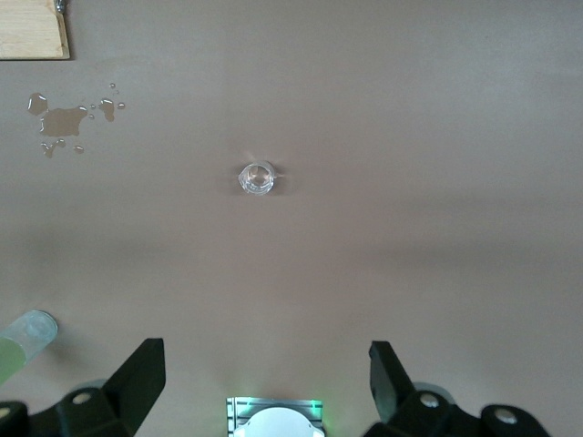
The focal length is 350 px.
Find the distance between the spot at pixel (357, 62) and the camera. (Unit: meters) 0.527 m
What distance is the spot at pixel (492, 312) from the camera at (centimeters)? 64.7 cm
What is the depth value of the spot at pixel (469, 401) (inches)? 27.9 in
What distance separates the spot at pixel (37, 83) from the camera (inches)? 21.5 in
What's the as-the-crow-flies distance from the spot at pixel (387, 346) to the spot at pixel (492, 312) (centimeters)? 61.8 cm
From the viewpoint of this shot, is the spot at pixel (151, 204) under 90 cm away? yes
